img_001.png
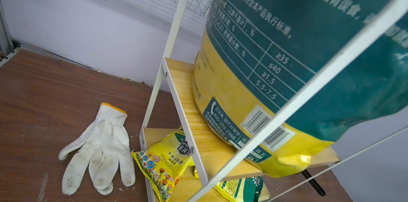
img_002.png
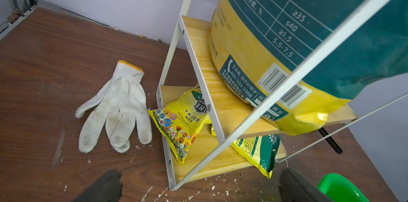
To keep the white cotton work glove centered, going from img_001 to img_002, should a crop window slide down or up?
Up

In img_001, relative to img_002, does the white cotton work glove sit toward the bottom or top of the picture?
Bottom

